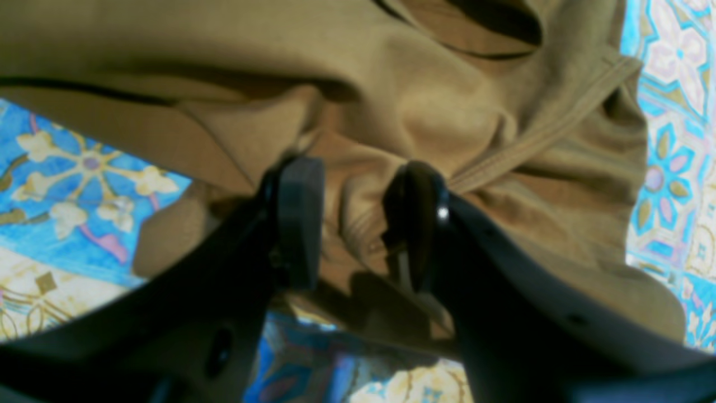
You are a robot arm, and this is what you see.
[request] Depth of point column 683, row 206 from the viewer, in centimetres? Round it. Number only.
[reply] 18
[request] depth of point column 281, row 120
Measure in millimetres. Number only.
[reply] 107
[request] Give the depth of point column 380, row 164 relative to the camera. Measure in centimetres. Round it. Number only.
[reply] 11
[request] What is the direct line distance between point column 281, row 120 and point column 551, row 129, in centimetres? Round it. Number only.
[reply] 11
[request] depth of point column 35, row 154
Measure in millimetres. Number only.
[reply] 112
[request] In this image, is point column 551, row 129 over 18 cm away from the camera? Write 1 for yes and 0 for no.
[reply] 0
